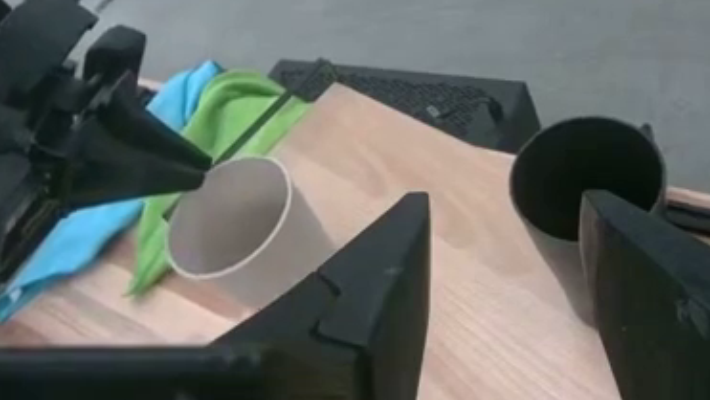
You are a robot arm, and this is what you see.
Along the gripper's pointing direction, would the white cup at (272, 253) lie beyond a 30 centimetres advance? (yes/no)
no
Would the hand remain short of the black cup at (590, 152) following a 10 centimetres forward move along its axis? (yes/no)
yes
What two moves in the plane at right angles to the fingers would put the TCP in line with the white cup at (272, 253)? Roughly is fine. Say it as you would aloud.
left: eleven centimetres, down: fifteen centimetres
